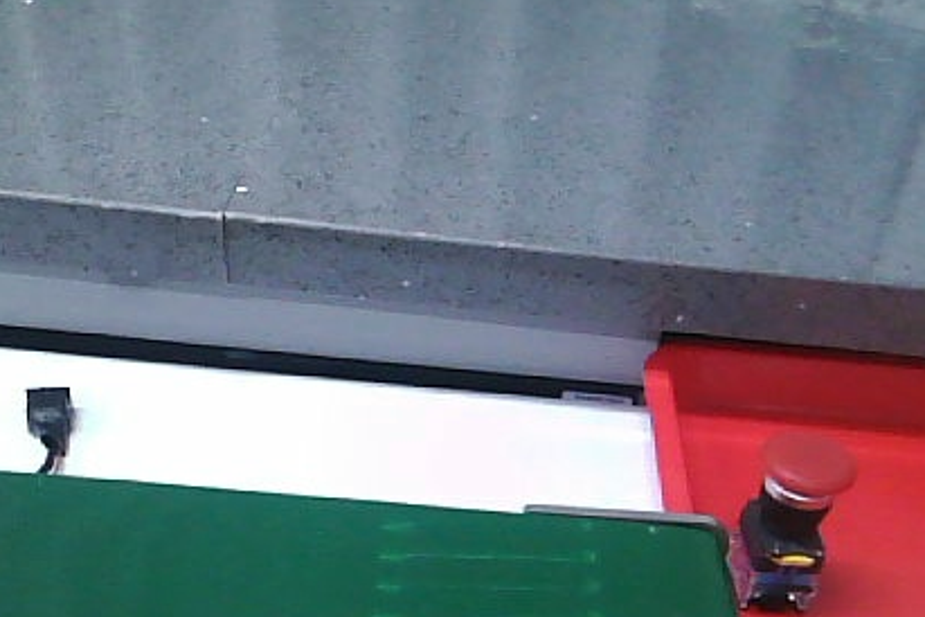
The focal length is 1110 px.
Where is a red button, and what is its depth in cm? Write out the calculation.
Pixel: (809, 462)
Endpoints: (766, 463), (856, 463)
Apparent span = 856 - 766 = 90 px
Physical span ≈ 3.6 cm
Depth = focal length * physical span / apparent span = 1110 * 3.6 / 90 = 44.4 cm
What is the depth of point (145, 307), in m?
0.590
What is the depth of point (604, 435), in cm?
58.3
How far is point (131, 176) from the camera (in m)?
0.557
